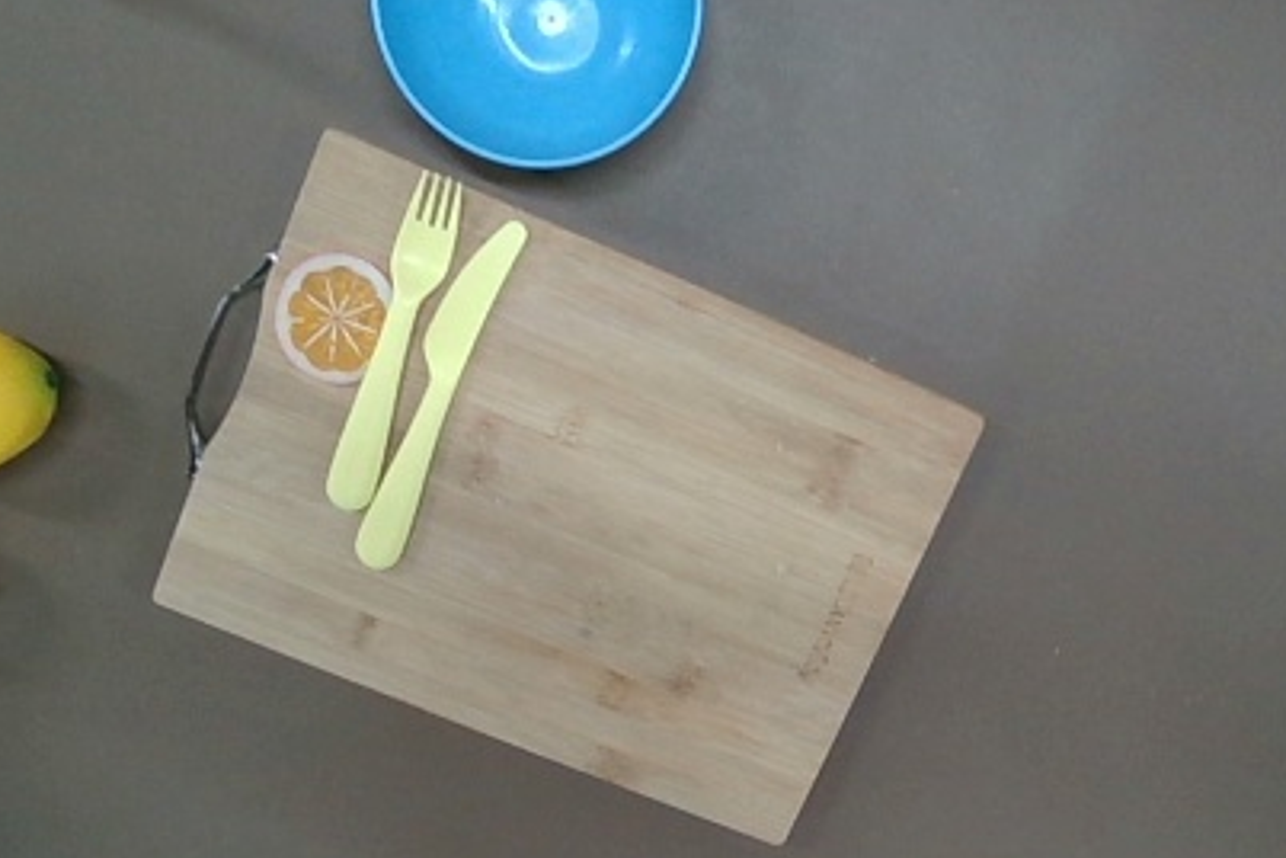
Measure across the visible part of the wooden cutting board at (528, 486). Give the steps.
True span ≈ 32.2 cm
Endpoints: (249, 367), (881, 637)
Apparent span = √((881 - 249)² + (637 - 367)²) = 687 px
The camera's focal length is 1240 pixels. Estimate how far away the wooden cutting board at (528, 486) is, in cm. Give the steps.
Distance from the camera = focal length · true span / apparent span = 1240 · 32.2 / 687 = 58.1 cm
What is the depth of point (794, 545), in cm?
59.2
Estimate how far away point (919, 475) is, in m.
0.59
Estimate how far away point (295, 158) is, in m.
0.56
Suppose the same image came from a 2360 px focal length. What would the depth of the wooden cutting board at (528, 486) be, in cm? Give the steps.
Distance from the camera = focal length · true span / apparent span = 2360 · 32.2 / 687 = 110.6 cm
